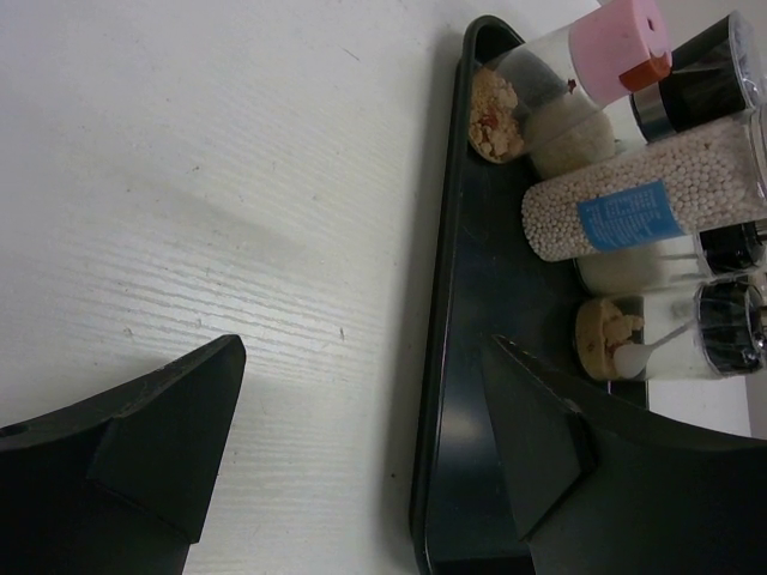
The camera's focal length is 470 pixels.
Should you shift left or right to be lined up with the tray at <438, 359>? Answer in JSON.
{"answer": "right"}

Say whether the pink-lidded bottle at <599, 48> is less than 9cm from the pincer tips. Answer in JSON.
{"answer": false}

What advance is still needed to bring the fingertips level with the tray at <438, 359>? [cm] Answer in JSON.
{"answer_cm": 4.1}

